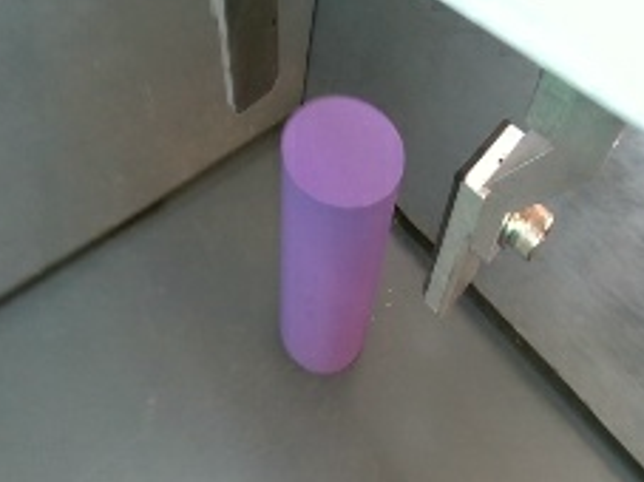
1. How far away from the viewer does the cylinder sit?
18 cm
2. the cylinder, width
4 cm
